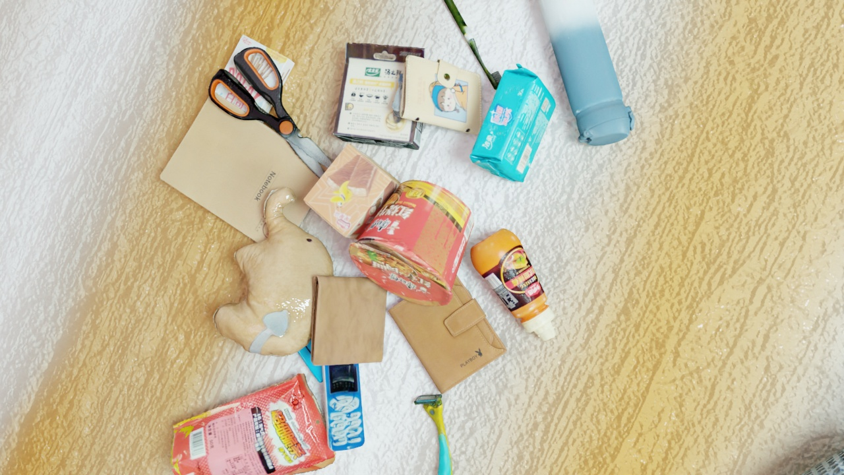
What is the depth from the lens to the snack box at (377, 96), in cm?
81.5
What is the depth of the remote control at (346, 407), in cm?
80.5
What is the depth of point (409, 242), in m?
0.69
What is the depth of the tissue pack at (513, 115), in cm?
75.1
